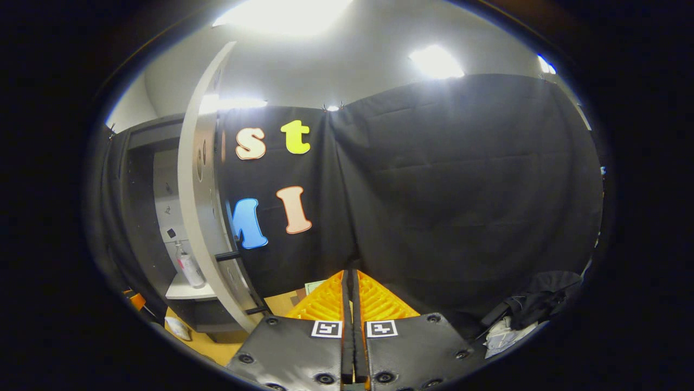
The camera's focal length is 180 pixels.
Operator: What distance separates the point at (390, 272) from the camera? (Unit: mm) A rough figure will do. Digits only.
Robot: 944
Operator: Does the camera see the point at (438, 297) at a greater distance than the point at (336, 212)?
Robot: no
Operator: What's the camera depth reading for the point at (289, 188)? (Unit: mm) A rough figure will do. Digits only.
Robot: 1015
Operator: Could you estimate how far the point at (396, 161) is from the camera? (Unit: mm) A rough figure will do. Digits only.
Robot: 908
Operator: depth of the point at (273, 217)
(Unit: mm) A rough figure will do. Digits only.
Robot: 920
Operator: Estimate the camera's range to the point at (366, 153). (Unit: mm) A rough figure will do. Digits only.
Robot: 1025
